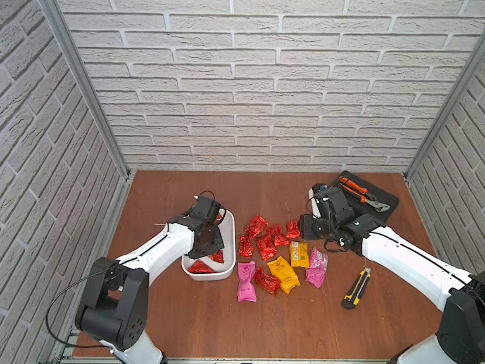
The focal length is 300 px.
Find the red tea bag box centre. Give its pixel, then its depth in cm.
(265, 244), 98.7 cm
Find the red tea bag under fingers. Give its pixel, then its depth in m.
(276, 231), 1.021 m
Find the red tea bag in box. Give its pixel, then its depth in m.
(256, 225), 1.036 m
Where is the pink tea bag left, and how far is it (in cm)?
(246, 287), 87.4 cm
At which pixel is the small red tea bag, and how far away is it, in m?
(271, 284), 0.892 m
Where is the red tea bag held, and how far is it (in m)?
(245, 249), 0.979 m
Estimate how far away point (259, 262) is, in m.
0.976
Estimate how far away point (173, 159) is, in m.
1.218
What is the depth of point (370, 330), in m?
0.848
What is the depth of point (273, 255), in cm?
97.7
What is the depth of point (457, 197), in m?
0.985
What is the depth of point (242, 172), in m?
1.261
